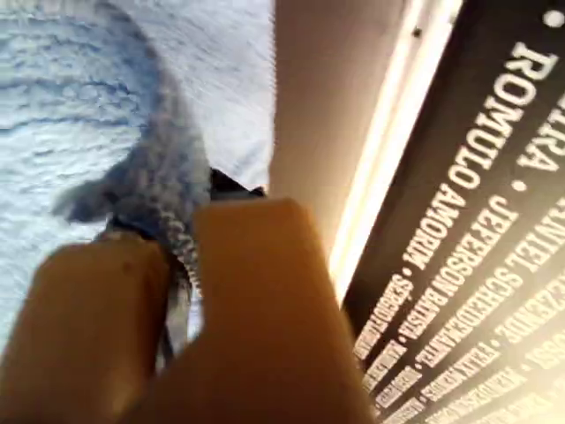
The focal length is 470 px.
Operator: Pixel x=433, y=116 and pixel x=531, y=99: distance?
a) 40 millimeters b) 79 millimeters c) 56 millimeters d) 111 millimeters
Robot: b)
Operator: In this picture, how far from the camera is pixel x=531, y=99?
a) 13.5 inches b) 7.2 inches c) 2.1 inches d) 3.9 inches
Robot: a)
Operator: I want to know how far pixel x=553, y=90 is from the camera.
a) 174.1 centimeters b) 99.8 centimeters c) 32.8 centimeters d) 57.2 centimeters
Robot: c)
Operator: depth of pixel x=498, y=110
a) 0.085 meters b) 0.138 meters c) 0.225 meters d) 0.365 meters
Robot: d)
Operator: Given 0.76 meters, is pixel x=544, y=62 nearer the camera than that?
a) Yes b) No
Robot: a)
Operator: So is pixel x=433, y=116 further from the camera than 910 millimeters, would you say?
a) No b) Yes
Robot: a)
